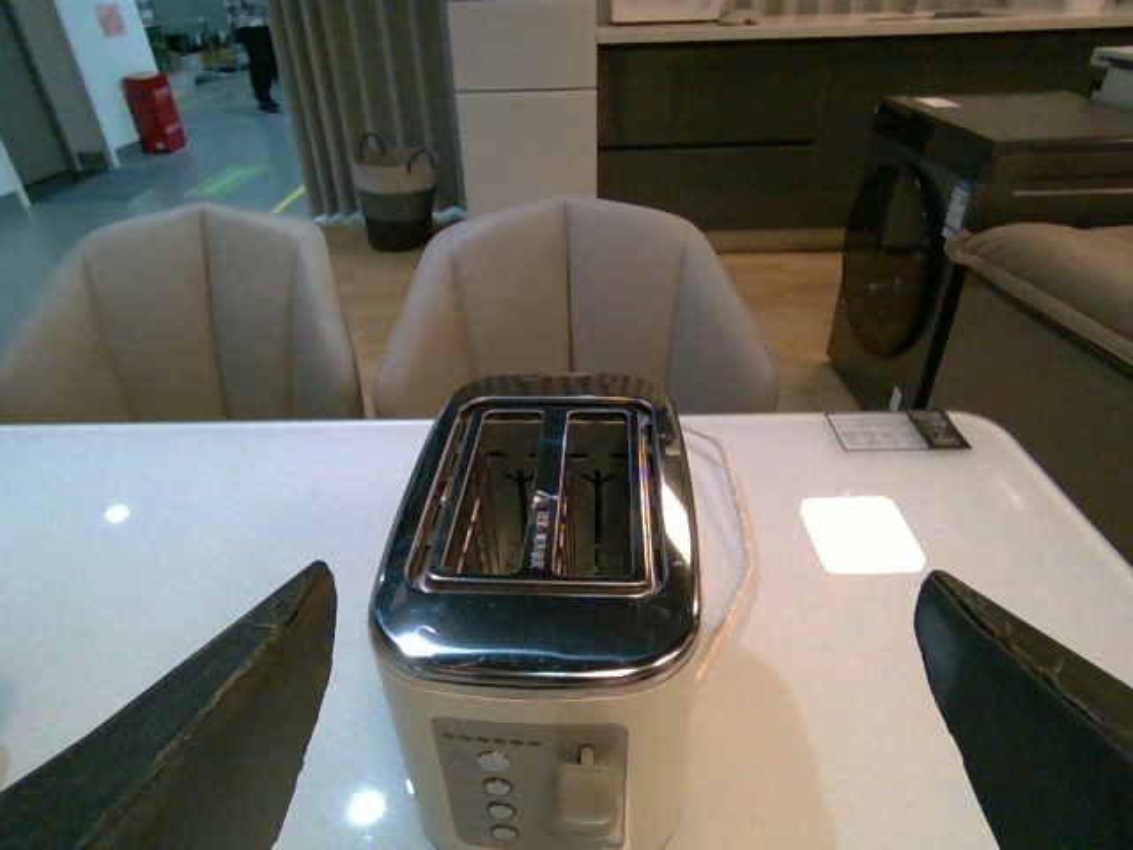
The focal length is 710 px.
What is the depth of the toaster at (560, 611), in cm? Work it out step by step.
Actual size ≈ 14.4 cm
Endpoints: (370, 611), (700, 611)
Size in pixels = 700 - 370 = 330 px
Distance from the camera = focal length * actual size / size in pixels = 710 * 14.4 / 330 = 31.0 cm
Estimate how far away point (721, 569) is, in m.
0.586
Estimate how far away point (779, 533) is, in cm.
62.5
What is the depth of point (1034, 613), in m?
0.551
